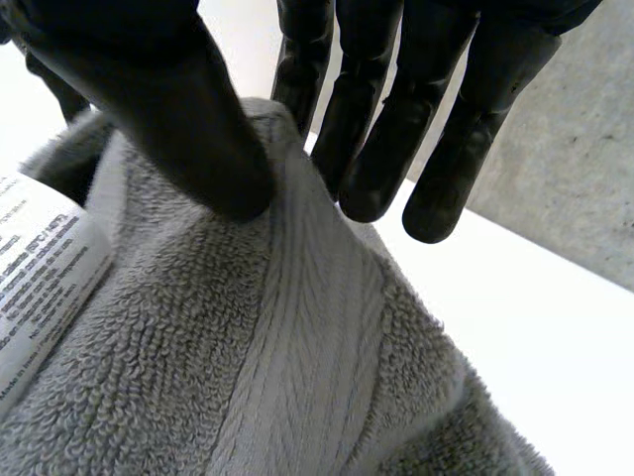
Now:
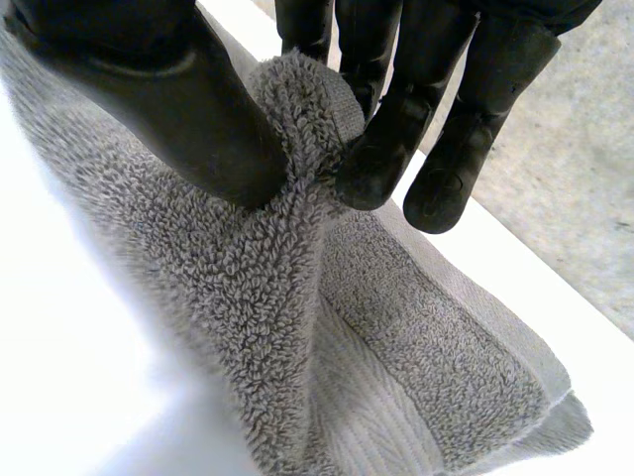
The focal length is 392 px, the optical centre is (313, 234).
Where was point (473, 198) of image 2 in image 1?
[626, 289]
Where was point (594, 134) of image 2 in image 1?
out of view
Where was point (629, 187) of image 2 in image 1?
out of view
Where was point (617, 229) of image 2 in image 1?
out of view
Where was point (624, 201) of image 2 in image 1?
out of view
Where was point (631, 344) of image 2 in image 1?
out of view
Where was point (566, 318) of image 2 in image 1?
out of view
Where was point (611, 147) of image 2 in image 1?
out of view
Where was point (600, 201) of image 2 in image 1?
out of view
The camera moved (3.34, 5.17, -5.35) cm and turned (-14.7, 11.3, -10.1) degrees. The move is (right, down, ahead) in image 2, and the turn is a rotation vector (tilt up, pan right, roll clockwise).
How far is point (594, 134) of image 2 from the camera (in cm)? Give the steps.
In image 1: out of view, so can't triangulate
Depth ~ 52.6 cm
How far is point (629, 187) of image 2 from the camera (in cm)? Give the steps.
In image 1: out of view, so can't triangulate
Depth ~ 51.4 cm
